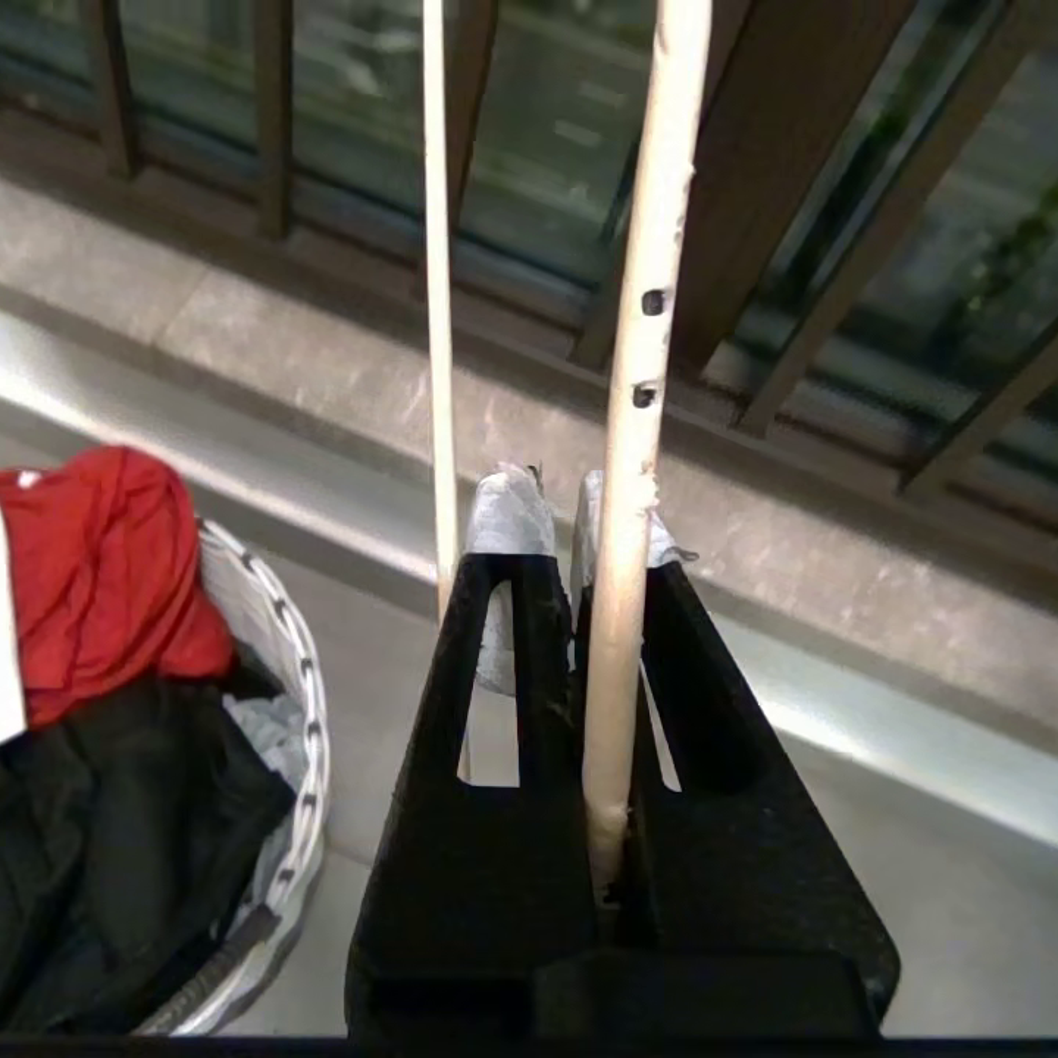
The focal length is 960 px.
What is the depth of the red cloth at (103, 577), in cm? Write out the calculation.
Physical span ≈ 13.0 cm
Opposite edges: (73, 460), (129, 679)
Span in pixels = √((129 − 73)² + (679 − 460)²) = 226 px
Distance from the camera = focal length × physical span ÷ span in pixels = 960 × 13.0 ÷ 226 = 55.2 cm
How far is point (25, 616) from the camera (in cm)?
50.0
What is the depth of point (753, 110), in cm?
52.4
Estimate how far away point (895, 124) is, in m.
0.52
